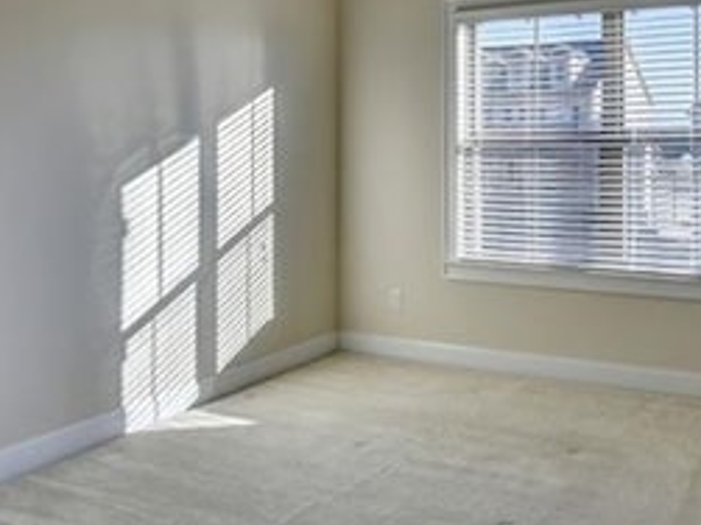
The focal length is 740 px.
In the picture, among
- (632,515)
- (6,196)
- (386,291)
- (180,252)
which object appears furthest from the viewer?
(386,291)

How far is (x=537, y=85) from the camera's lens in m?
3.87

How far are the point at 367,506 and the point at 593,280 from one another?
5.42 feet

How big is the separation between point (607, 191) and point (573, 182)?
200mm

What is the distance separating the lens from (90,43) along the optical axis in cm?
342

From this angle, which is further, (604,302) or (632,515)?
(604,302)

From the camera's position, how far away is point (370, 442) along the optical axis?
3.42m

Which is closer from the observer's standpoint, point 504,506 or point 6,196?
point 504,506

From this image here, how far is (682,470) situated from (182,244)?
97.3 inches

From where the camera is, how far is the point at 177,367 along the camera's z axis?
13.1ft

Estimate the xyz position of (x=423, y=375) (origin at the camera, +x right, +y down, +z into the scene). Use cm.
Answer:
(43, 60, 426)

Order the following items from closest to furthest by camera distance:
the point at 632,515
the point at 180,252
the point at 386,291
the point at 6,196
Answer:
the point at 632,515 < the point at 6,196 < the point at 180,252 < the point at 386,291

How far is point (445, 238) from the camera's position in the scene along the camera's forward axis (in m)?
4.33

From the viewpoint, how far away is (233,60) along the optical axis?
4.00 metres

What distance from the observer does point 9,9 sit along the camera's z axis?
3.16 meters

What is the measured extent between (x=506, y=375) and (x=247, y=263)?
4.92 feet

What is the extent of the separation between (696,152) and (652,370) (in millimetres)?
1130

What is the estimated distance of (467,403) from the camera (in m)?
3.77

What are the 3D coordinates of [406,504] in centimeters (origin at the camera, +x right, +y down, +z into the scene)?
(23, 84, 285)

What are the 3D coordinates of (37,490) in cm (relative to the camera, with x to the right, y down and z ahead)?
(-105, 78, 328)

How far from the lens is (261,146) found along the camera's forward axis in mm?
4248

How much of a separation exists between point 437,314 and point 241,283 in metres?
1.07

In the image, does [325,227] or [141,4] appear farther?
[325,227]
